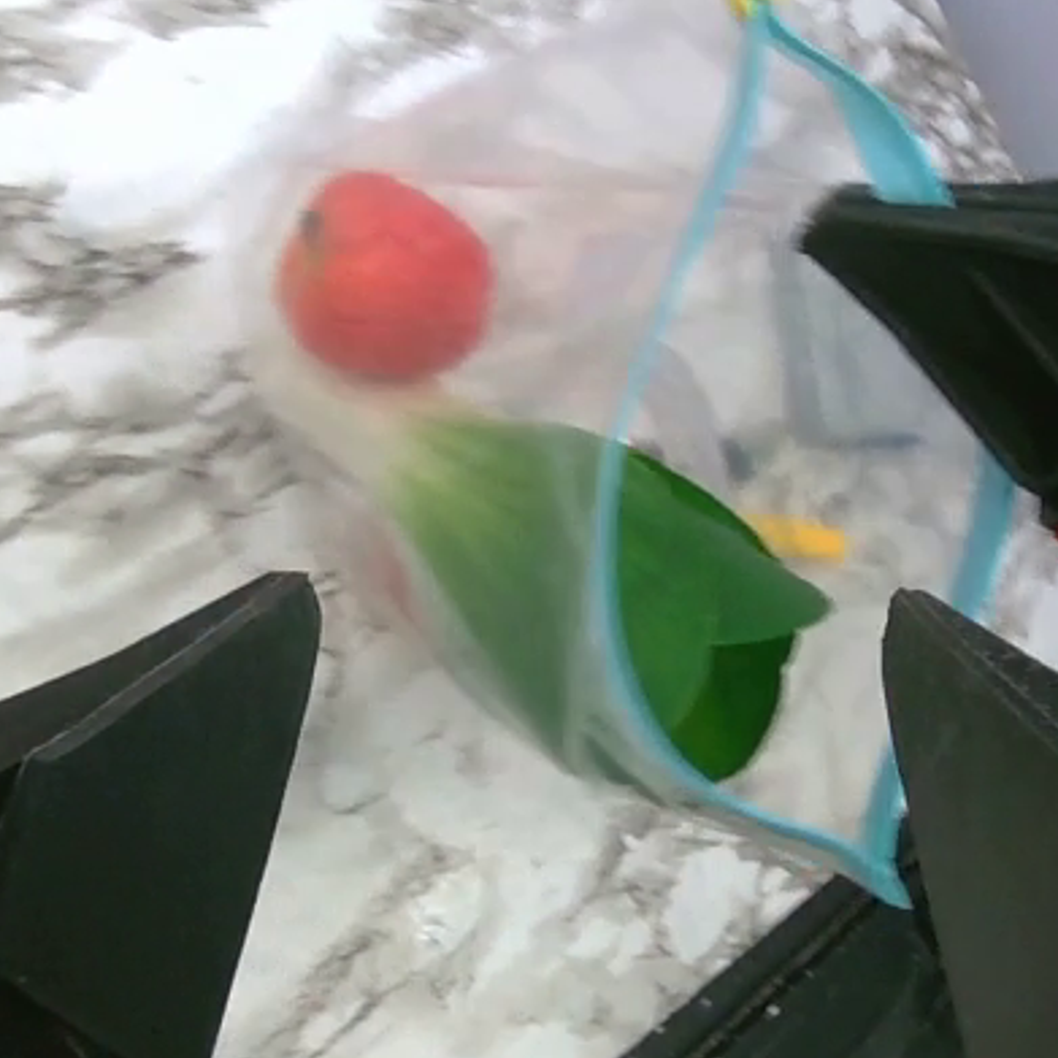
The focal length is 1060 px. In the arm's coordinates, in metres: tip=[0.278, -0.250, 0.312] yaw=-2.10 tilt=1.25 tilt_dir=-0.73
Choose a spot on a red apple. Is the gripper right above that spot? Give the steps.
Red apple: at (385, 288)
Spot straight below the gripper: (216, 753)
Error right in the picture ≈ 0.015 m
Error up in the picture ≈ 0.136 m
Picture right, in the arm's axes = (cos(yaw), sin(yaw)) = (cos(-2.10), sin(-2.10)) = (-0.505, -0.863)
Picture up, in the arm's axes = (-sin(yaw), cos(yaw)) = (0.863, -0.505)
Move = error right · picture right + error up · picture up = 0.015 · (-0.505, -0.863) + 0.136 · (0.863, -0.505) = (0.110, -0.082) m
New position = tip + move = (0.278, -0.250) + (0.110, -0.082) = (0.388, -0.332) m
Length of the move = √(0.110² + (-0.082)²) = 0.137 m
Lined up (within 0.02 m)? 0.137 ≥ 0.02, so no
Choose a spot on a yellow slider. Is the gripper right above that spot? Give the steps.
Yellow slider: at (799, 539)
Spot straight below the gripper: (216, 753)
Error right in the picture ≈ 0.275 m
Error up in the picture ≈ 0.117 m
Picture right, in the arm's axes = (cos(yaw), sin(yaw)) = (cos(-2.10), sin(-2.10)) = (-0.505, -0.863)
Picture up, in the arm's axes = (-sin(yaw), cos(yaw)) = (0.863, -0.505)
Move = error right · picture right + error up · picture up = 0.275 · (-0.505, -0.863) + 0.117 · (0.863, -0.505) = (-0.038, -0.296) m
New position = tip + move = (0.278, -0.250) + (-0.038, -0.296) = (0.240, -0.546) m
Length of the move = √((-0.038)² + (-0.296)²) = 0.298 m
Lined up (within 0.02 m)? 0.298 ≥ 0.02, so no
